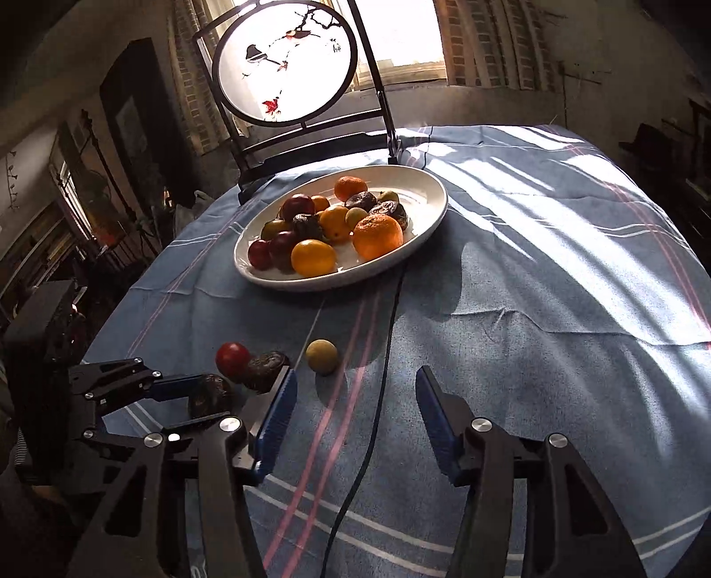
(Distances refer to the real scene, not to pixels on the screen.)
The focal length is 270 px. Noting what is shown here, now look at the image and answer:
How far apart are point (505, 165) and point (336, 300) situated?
0.368 m

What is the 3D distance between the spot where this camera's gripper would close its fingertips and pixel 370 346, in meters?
0.072

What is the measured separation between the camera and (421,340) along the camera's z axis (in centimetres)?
18.3

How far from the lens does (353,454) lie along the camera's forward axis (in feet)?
0.474

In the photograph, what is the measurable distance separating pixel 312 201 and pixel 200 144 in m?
1.169

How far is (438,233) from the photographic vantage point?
0.256 metres

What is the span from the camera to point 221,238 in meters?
0.391

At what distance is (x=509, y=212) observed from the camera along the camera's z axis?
0.275 m

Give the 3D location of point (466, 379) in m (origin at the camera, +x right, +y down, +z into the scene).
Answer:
(0.068, 0.048, 0.156)

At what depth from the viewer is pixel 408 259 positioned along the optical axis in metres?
0.245

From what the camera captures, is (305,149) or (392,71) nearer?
(305,149)

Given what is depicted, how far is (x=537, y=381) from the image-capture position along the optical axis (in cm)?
13.3

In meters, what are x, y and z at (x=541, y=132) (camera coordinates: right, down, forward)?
(0.455, -0.421, 0.460)

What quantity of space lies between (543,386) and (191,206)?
5.192 ft

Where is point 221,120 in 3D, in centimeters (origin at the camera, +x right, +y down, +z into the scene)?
(-62.9, -84.4, 94.4)

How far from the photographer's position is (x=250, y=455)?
66 millimetres

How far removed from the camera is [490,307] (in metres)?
0.180

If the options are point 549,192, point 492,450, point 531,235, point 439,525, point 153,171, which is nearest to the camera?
point 492,450

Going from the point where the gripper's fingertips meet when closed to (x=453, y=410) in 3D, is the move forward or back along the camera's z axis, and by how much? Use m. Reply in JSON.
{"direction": "back", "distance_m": 0.044}

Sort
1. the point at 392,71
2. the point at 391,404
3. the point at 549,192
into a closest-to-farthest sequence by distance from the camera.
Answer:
the point at 391,404
the point at 549,192
the point at 392,71

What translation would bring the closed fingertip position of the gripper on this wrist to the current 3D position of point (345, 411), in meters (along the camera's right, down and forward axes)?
(-0.009, 0.034, 0.039)

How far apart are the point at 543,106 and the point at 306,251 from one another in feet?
3.863

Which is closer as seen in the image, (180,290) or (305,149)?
(180,290)

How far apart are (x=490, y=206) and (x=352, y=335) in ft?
0.762

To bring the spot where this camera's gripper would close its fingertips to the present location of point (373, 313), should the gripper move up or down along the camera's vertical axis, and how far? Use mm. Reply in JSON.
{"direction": "up", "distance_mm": 28}

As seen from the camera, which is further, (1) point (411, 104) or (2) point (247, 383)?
(1) point (411, 104)

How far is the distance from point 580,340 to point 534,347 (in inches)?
1.91
